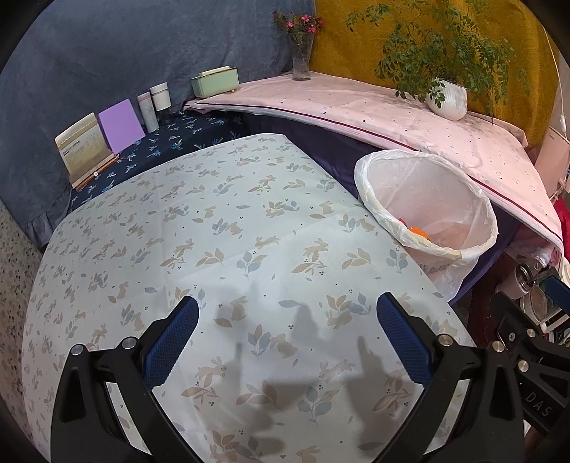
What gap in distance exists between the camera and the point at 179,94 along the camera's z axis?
0.800 metres

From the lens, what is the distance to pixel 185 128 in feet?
2.356

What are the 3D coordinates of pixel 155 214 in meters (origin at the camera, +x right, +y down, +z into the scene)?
(-0.211, -0.027, 0.310)

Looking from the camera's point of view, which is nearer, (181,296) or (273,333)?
(273,333)

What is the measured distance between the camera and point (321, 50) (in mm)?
891

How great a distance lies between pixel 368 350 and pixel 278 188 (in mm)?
249

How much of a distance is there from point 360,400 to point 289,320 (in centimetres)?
9.8

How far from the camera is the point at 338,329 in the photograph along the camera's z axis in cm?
17.6

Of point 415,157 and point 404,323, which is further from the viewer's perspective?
point 415,157

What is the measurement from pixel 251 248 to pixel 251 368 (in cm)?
13.2

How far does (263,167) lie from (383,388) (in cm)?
35.9

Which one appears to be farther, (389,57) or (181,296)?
(389,57)

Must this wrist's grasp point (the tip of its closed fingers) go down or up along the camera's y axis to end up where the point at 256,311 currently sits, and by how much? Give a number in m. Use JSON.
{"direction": "down", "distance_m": 0.041}

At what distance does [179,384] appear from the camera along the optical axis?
0.144 metres

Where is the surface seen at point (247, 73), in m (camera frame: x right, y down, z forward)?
(-0.208, -0.857, 0.952)

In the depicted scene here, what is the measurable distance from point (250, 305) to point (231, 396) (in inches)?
3.58

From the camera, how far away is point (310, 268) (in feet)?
0.735

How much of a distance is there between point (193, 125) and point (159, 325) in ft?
2.805

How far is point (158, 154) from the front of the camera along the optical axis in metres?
0.575

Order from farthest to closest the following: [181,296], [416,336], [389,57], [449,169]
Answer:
[389,57]
[449,169]
[181,296]
[416,336]

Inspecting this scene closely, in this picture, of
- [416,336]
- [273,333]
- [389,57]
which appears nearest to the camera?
[416,336]

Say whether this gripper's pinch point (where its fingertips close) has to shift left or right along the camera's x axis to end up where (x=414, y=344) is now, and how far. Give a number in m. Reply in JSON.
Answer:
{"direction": "right", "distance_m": 0.051}

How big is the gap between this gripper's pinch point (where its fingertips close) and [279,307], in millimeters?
76

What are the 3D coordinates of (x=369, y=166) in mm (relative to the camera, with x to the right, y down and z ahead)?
(135, -104, 327)

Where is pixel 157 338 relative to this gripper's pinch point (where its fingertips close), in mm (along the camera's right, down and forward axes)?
(-51, 8, -62)

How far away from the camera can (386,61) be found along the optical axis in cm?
52.2

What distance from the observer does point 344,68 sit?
3.030 ft
